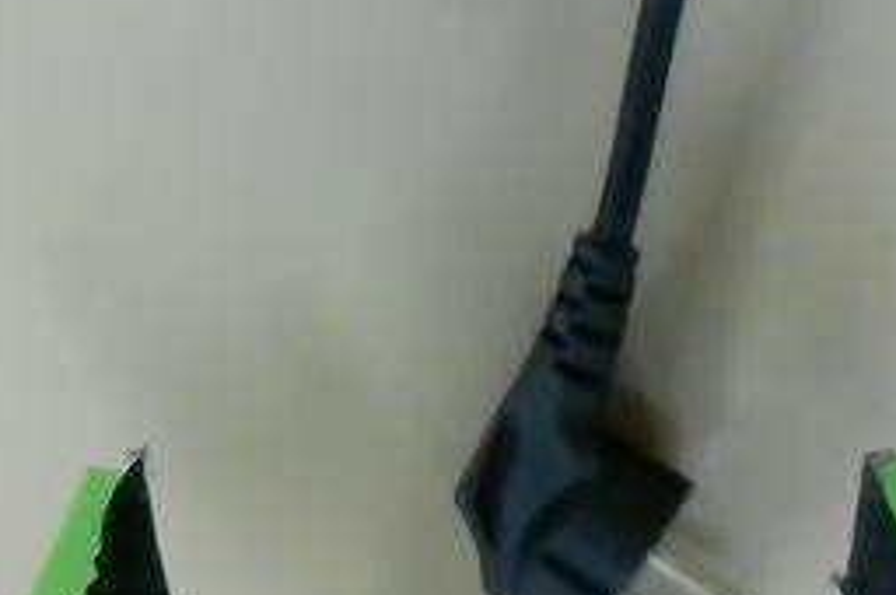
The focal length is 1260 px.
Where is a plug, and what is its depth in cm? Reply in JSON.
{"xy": [568, 512], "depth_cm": 19.9}
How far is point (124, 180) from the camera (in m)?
0.231
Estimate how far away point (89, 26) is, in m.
0.229
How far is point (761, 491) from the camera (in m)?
0.222
